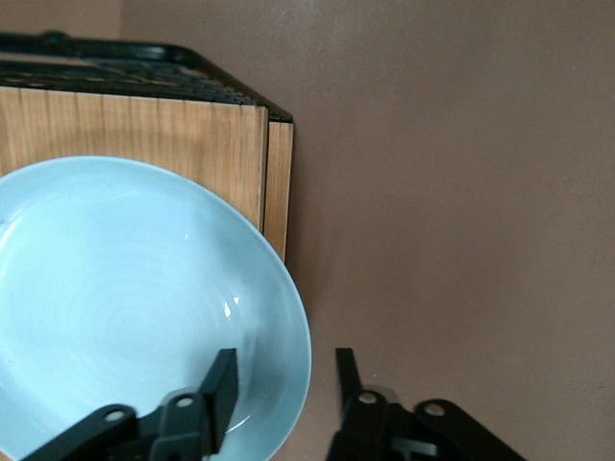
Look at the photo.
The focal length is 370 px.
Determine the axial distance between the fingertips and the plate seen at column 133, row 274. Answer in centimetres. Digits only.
2.2
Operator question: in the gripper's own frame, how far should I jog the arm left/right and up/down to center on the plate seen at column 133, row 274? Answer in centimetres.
left 7.5 / up 3.7
